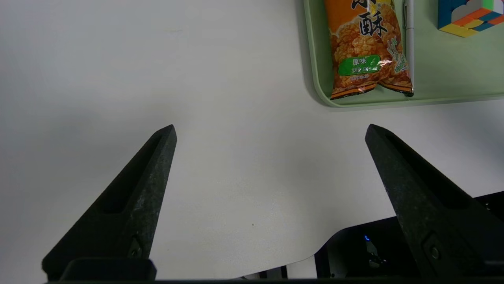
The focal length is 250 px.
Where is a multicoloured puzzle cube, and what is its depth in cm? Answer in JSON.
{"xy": [466, 16], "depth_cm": 33.0}
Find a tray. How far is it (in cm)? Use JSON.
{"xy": [459, 62], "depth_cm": 36.5}
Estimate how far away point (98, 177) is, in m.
0.237
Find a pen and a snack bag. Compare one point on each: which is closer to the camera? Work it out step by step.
Pen: at (408, 42), depth ≈ 33.8 cm
Snack bag: at (370, 63), depth ≈ 27.0 cm
Compare the depths: 27.0 < 33.8
Answer: snack bag
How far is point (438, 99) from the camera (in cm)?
34.0
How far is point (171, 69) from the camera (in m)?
0.260
